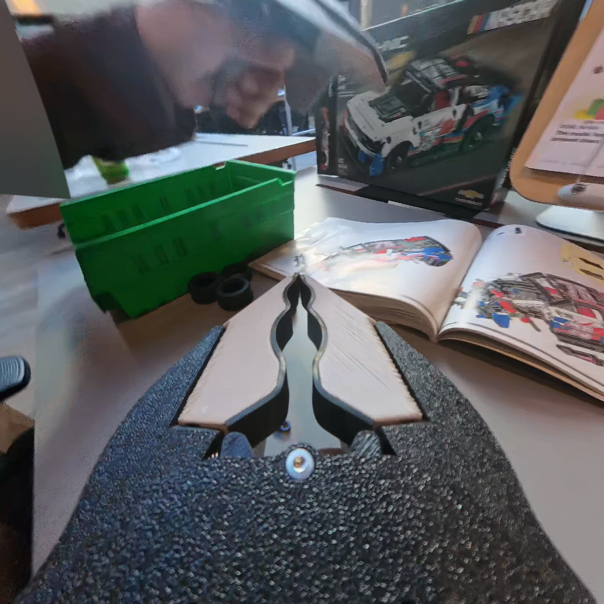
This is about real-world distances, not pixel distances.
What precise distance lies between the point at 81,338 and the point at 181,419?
32.8 centimetres

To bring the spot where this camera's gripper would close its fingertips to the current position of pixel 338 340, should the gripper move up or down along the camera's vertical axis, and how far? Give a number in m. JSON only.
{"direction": "down", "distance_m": 0.028}

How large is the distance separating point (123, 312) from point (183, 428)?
13.14 inches

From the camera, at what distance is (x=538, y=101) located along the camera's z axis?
1.100ft

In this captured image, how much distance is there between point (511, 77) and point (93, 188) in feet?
2.510

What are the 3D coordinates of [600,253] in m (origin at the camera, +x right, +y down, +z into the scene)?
(0.371, -0.061, 0.315)

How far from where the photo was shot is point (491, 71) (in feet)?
1.161

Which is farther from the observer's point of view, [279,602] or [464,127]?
[464,127]

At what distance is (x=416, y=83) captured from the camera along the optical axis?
43.7 cm

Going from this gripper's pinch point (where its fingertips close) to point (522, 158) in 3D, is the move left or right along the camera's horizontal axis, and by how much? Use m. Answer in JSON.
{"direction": "right", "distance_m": 0.283}

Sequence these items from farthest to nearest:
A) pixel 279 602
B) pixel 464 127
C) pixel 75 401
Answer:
1. pixel 464 127
2. pixel 75 401
3. pixel 279 602

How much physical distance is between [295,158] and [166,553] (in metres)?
0.893

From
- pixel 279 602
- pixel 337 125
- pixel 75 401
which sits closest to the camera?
pixel 279 602

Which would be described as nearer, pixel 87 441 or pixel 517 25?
pixel 87 441

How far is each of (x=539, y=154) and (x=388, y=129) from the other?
0.286 metres

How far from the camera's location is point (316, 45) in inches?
6.78

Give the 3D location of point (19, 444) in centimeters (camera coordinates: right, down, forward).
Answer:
(-35.1, 17.7, 31.5)

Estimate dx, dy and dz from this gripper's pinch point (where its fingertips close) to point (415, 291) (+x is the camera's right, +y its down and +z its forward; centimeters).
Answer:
(10.9, 0.4, 8.9)

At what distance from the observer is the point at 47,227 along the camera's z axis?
9.223 feet

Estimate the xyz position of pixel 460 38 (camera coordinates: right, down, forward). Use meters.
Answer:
(0.228, -0.379, 0.365)

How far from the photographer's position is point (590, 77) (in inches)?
11.07

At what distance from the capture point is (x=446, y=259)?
278mm

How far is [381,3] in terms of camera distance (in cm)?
462.5

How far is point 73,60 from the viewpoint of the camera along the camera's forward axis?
0.196 meters

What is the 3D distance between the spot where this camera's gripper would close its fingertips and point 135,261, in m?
0.219

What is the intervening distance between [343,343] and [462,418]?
39 mm

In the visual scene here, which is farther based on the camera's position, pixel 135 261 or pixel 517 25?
pixel 517 25
